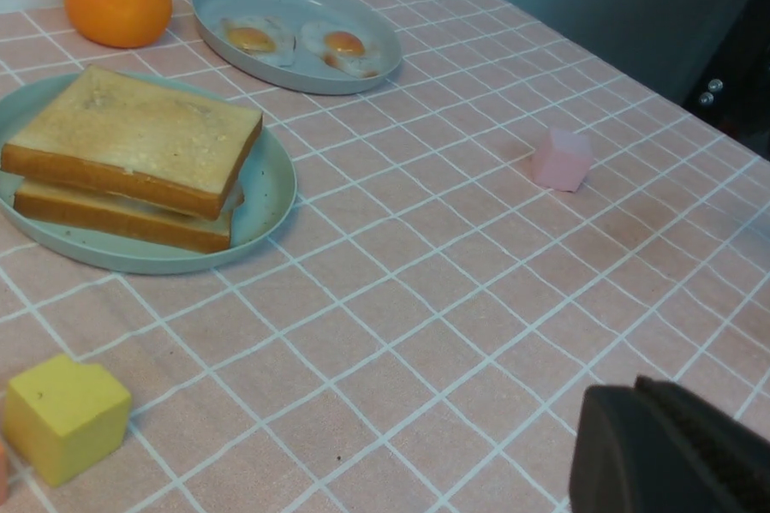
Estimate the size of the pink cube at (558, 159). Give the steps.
Actual span ≈ 4.4 cm
Edge pixels: (533, 154), (590, 166)
Span in pixels = √((590 − 533)² + (166 − 154)²) = 58 px
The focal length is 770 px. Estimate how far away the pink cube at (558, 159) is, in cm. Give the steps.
Distance from the camera = focal length × actual span ÷ span in pixels = 770 × 4.4 ÷ 58 = 58.4 cm
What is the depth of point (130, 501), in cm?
32.2
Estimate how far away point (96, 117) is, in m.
0.44
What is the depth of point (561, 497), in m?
0.39
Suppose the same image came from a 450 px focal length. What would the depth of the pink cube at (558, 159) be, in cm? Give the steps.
Distance from the camera = focal length × actual span ÷ span in pixels = 450 × 4.4 ÷ 58 = 34.1 cm
